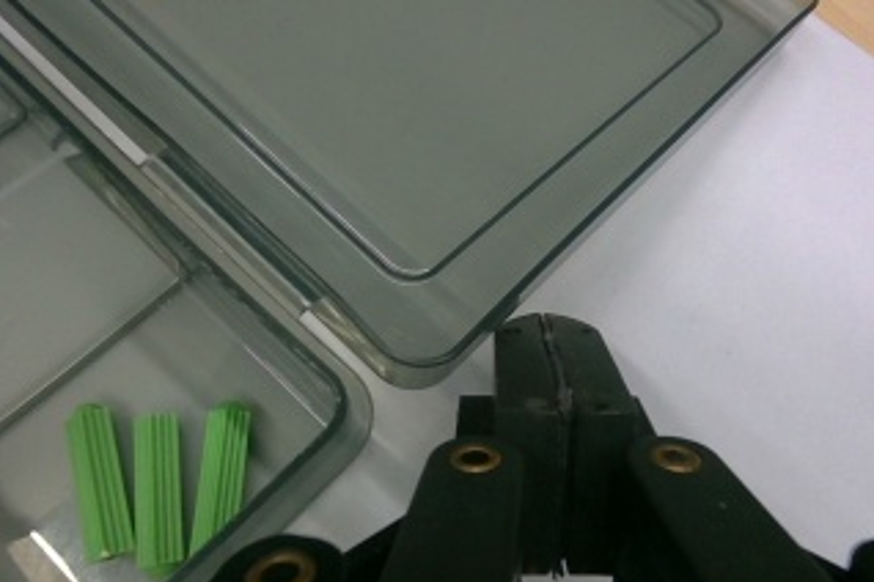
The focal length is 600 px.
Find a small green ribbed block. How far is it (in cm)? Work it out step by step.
Location: (105, 517)
Opposite edges: (87, 404), (111, 556)
Size in pixels = sqrt((111 - 87)^2 + (556 - 404)^2) = 154 px
True size ≈ 2.5 cm
Depth = focal length * true size / size in pixels = 600 * 2.5 / 154 = 9.7 cm
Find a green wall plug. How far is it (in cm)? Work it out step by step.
Location: (158, 426)
Opposite edges: (159, 415), (159, 575)
Size in pixels = 575 - 415 = 160 px
True size ≈ 2.5 cm
Depth = focal length * true size / size in pixels = 600 * 2.5 / 160 = 9.4 cm
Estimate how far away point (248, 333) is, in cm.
10.9
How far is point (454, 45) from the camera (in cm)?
12.5
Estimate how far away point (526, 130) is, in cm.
11.9
